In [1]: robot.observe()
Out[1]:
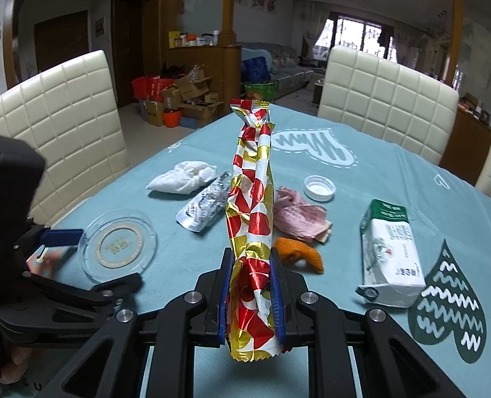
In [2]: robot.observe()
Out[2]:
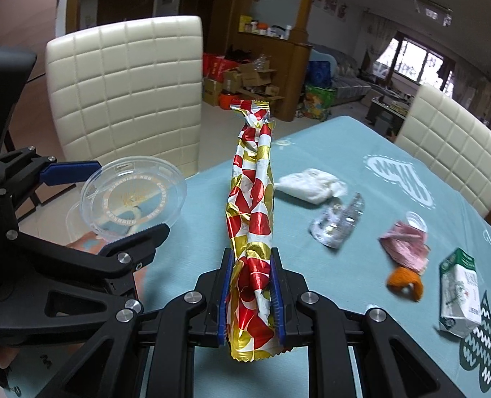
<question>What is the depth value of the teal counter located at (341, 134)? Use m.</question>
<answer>about 0.414 metres</answer>
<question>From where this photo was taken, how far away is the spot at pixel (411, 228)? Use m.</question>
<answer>about 0.182 metres</answer>
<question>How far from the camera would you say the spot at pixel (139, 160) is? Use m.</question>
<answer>about 0.179 metres</answer>
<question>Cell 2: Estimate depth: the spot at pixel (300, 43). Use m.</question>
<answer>about 1.693 metres</answer>
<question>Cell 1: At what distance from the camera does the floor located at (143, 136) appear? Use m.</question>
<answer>about 2.083 metres</answer>
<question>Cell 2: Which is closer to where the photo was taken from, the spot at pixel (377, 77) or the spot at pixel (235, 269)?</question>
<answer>the spot at pixel (235, 269)</answer>
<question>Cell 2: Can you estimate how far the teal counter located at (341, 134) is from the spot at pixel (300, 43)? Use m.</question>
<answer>about 1.888 metres</answer>
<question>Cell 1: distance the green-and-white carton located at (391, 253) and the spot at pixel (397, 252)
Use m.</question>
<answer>about 0.006 metres</answer>
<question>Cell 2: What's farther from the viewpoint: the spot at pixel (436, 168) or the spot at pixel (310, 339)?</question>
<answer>the spot at pixel (436, 168)</answer>
